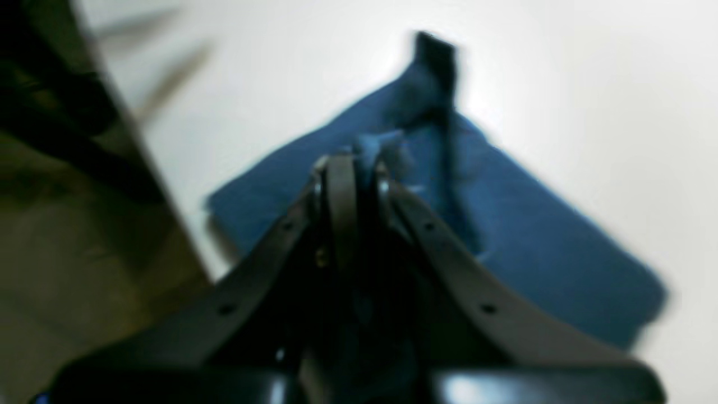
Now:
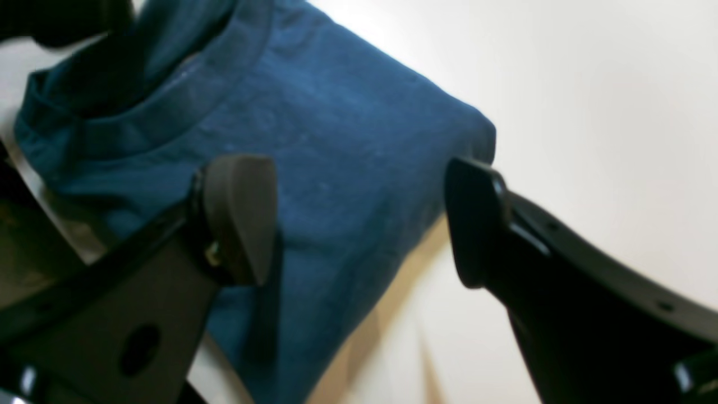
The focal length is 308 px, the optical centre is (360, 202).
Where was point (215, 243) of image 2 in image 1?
on the gripper
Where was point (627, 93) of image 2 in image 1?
out of view
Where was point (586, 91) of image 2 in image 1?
out of view
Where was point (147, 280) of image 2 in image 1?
on the gripper
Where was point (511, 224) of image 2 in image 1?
on the gripper
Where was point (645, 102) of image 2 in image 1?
out of view
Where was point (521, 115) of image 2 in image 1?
[668, 258]
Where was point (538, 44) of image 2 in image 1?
[692, 184]
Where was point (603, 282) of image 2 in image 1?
on the gripper
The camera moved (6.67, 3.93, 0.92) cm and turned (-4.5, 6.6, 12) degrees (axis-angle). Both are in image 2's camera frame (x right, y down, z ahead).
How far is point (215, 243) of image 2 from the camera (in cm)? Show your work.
In image 1: it moves with the camera, so can't triangulate
Depth ≈ 7.8 cm
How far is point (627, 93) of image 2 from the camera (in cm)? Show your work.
In image 1: out of view, so can't triangulate
Depth ≈ 21.7 cm
